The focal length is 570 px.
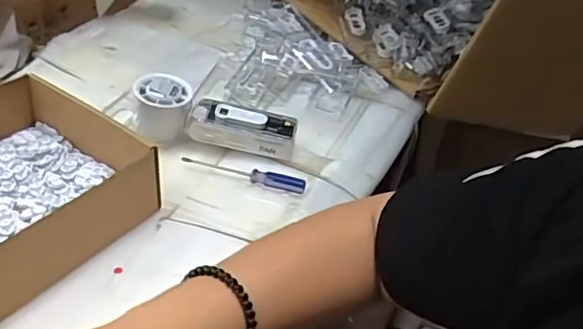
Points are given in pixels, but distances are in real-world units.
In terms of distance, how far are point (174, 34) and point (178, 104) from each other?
0.931ft

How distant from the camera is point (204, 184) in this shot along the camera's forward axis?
0.54 meters

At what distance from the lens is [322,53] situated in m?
0.71

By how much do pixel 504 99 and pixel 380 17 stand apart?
22.0cm

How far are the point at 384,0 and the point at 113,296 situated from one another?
56.2cm

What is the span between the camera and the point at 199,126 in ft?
1.84

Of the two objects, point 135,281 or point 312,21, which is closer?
point 135,281

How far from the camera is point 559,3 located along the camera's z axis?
59.1cm

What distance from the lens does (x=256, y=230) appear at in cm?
50.0

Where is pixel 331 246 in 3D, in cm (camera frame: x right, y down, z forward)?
(2.6, 5.4, 37.6)

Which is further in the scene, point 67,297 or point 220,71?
point 220,71

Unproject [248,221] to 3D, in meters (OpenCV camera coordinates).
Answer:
(-0.038, 0.051, 0.505)

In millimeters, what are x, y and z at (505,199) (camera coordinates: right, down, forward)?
(126, 21, 333)

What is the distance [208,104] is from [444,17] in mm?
320

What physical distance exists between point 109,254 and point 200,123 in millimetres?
161

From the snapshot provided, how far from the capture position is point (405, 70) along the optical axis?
71.0cm

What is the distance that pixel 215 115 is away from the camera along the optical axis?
574mm

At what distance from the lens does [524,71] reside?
0.65 meters

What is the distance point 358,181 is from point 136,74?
32.2 centimetres

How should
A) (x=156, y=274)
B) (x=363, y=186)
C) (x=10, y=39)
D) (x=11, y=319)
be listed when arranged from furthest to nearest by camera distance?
1. (x=10, y=39)
2. (x=363, y=186)
3. (x=156, y=274)
4. (x=11, y=319)

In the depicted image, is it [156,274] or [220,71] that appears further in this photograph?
[220,71]

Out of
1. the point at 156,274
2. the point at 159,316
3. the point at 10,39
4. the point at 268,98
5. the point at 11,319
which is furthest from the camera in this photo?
the point at 10,39

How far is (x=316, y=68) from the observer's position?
2.336ft
